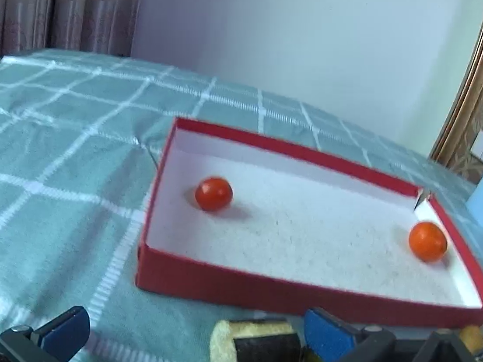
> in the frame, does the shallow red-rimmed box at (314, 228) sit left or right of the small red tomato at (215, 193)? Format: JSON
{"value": "right"}
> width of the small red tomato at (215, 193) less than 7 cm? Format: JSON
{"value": true}
